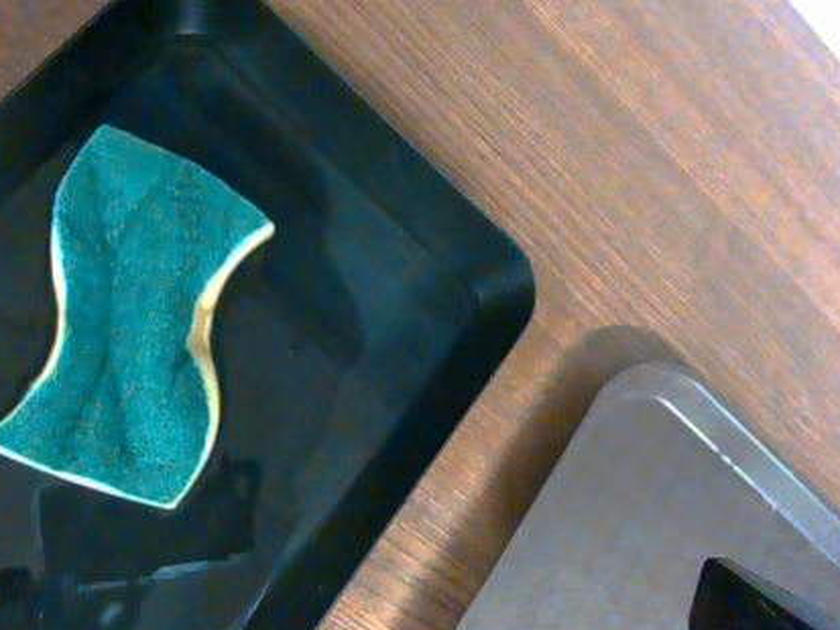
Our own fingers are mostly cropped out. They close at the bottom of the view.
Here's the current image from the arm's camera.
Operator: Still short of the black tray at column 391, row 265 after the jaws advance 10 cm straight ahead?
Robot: Yep.
